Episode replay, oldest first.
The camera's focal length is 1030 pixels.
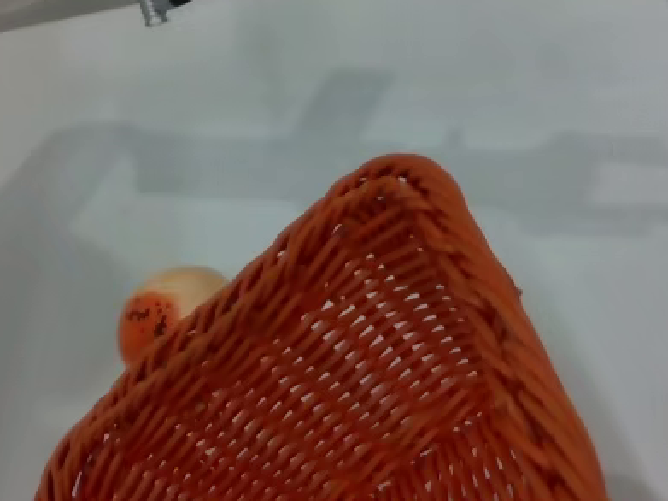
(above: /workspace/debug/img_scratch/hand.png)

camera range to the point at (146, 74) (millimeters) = 740
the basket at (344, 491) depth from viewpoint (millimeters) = 422
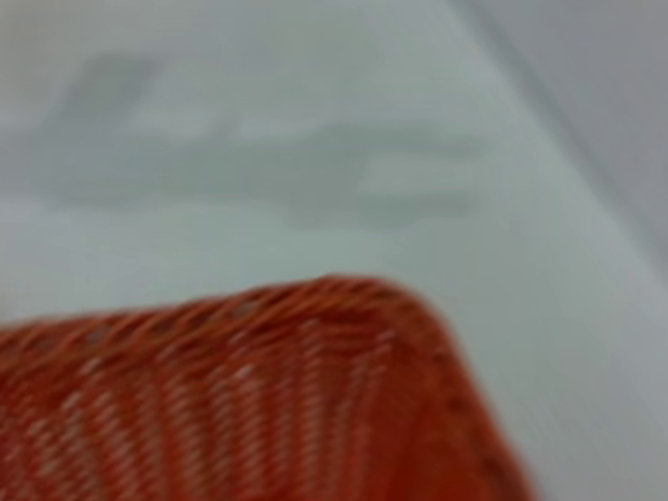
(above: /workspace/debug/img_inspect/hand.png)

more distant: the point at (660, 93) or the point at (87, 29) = point at (87, 29)
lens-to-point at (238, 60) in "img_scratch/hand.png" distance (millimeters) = 732
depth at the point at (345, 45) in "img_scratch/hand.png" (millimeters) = 722
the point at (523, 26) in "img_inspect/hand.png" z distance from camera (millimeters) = 577
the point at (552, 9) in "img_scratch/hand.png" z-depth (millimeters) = 709
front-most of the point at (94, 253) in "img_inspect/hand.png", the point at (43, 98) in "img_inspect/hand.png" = point at (94, 253) in "img_inspect/hand.png"
